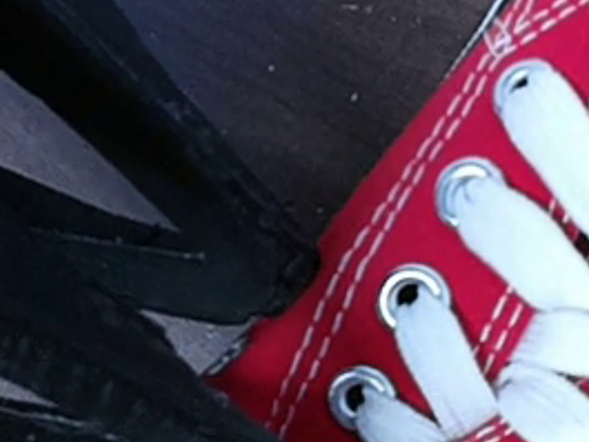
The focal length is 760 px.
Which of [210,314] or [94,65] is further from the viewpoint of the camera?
[210,314]

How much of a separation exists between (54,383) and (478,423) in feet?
0.180

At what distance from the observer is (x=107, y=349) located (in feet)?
0.227

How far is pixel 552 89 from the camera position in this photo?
94mm

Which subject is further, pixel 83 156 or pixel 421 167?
pixel 83 156

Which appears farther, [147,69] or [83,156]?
[83,156]

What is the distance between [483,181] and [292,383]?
3.8 cm

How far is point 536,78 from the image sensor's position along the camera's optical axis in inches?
3.80

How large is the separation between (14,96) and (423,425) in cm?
15.6

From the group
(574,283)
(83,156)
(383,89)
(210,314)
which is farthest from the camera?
(83,156)

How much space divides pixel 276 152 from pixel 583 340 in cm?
9.0

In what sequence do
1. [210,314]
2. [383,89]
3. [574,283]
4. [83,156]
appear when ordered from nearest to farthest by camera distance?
[574,283] → [210,314] → [383,89] → [83,156]

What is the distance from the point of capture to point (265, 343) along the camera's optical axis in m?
0.106

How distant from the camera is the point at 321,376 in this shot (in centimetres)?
10.3

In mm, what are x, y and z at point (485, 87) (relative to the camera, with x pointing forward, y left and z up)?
(103, -27, 18)

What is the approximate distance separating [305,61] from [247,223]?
0.071 meters

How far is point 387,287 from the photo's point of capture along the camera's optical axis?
0.325 feet

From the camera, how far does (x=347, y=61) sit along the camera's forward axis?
161 mm

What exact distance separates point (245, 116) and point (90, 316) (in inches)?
4.13

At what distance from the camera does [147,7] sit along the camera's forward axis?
190 millimetres

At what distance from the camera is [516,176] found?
95 millimetres

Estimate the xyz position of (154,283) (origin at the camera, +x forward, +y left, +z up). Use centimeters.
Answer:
(11.5, 2.1, -1.0)

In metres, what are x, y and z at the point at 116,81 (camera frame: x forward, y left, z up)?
(0.096, 0.023, 0.018)
